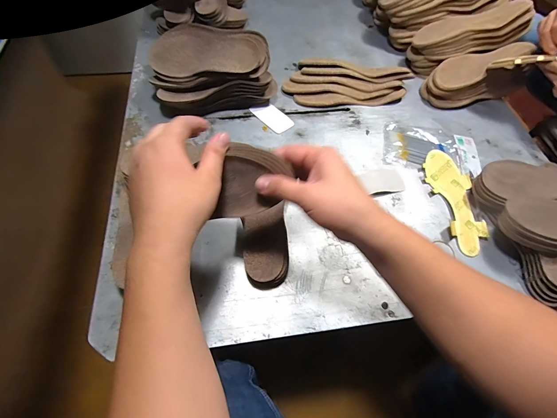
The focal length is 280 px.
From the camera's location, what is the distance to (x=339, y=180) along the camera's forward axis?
306mm

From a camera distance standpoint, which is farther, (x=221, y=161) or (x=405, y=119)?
(x=405, y=119)

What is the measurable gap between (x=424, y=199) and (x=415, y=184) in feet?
0.115

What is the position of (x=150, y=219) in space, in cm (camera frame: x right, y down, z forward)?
(-11.8, 1.0, 26.3)

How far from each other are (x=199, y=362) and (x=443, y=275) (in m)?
0.251

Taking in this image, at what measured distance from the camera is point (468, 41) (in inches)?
26.09

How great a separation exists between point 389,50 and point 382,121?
0.273 metres

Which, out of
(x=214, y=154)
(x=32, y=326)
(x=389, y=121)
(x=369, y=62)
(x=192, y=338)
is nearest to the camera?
(x=192, y=338)

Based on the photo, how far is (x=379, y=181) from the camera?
1.851ft

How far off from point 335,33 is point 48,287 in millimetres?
1178

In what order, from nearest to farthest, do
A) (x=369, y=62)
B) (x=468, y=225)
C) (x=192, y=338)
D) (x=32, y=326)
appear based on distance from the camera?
(x=192, y=338) → (x=468, y=225) → (x=369, y=62) → (x=32, y=326)

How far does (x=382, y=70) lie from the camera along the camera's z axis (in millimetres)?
642

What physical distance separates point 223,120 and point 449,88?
501 mm

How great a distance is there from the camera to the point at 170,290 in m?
0.259

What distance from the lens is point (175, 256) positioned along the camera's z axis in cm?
26.3

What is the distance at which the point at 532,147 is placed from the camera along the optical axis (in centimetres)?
62.3

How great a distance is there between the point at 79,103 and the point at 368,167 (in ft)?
4.266

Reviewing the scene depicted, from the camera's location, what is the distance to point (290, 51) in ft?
2.451

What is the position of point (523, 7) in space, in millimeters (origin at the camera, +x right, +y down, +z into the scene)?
(533, -440, 621)

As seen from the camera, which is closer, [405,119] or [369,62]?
[405,119]

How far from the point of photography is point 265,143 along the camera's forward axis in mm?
601

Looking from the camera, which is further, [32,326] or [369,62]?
[32,326]

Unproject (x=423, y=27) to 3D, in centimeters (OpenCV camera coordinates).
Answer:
(35.9, -45.0, 70.6)
